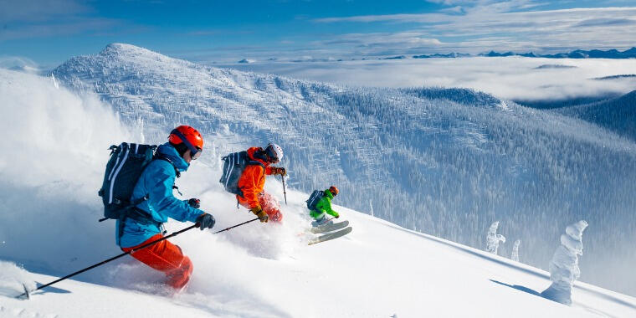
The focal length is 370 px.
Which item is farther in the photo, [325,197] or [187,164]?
[325,197]

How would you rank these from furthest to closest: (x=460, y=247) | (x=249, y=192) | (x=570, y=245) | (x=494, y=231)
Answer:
(x=494, y=231) > (x=460, y=247) > (x=570, y=245) > (x=249, y=192)

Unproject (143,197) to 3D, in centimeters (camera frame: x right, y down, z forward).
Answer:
(-224, 50, 472)

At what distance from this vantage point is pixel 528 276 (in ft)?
69.7

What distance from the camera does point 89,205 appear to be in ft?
19.9

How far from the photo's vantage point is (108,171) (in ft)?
15.2

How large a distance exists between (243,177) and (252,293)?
343cm

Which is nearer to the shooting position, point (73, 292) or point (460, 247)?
point (73, 292)

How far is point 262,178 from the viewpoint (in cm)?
877

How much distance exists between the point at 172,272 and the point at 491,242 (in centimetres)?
4928

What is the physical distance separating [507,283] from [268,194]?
10.7m

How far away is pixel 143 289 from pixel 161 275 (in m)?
0.43

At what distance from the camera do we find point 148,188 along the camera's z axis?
15.3 feet

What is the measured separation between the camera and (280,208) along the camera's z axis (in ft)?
33.9

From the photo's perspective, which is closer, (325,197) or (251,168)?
(251,168)

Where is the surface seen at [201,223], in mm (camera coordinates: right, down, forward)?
(-1506, 836, 4738)

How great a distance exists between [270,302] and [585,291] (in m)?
24.9

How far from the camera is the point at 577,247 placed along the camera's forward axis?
18.3 m

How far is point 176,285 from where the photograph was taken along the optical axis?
5066mm

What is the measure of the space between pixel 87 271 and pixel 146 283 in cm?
80

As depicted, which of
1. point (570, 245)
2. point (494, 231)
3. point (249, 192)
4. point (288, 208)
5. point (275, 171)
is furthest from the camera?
point (494, 231)

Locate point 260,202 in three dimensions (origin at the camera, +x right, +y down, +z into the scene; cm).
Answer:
(-146, 112, 937)

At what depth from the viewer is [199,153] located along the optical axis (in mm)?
5289
